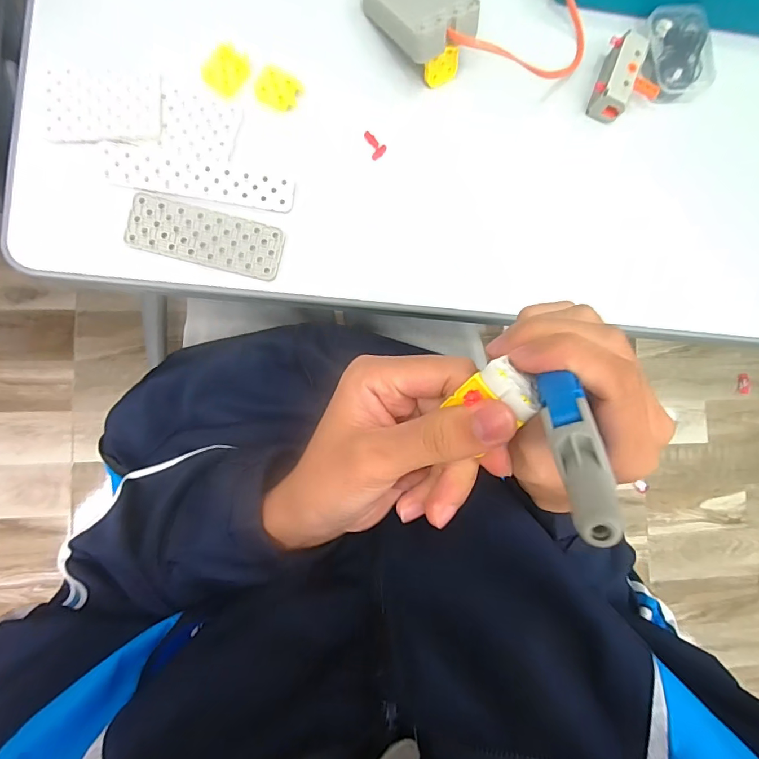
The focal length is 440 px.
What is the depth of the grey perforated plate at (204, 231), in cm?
29.3
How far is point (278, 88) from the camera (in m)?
0.30
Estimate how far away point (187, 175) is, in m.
0.29
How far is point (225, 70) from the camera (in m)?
0.30
